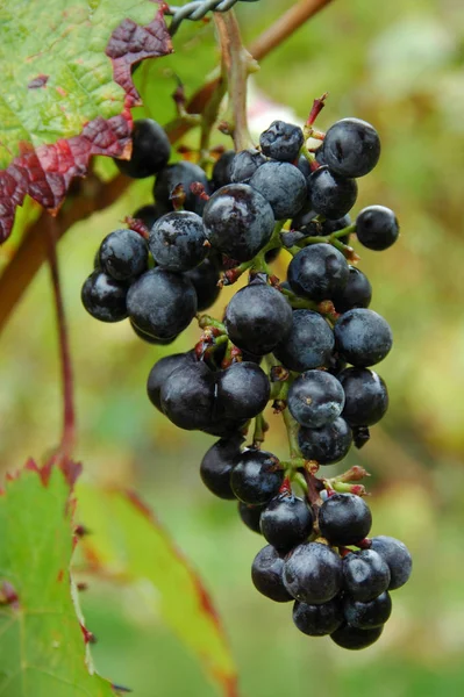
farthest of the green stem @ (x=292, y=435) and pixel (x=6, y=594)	pixel (x=6, y=594)
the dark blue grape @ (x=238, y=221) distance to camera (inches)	9.2
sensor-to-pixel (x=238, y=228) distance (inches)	9.2
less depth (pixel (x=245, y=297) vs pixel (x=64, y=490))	pixel (x=245, y=297)
